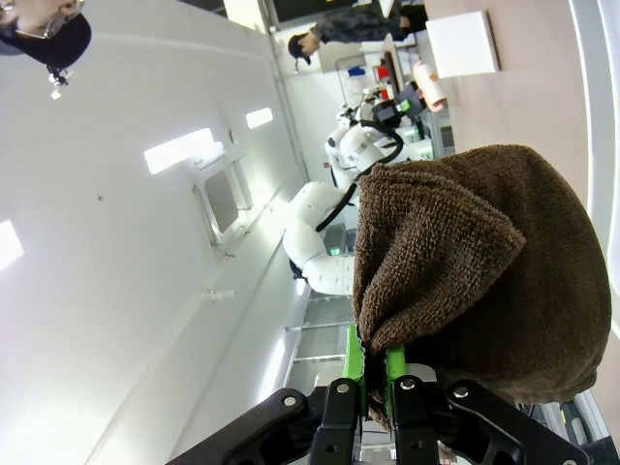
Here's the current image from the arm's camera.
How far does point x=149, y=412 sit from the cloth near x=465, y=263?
7.5 ft
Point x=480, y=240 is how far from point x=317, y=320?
15.7 ft
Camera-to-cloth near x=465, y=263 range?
0.3 ft
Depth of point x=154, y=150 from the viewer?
7.9 ft
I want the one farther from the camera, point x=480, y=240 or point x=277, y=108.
Point x=277, y=108
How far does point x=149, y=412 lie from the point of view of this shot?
6.1 ft
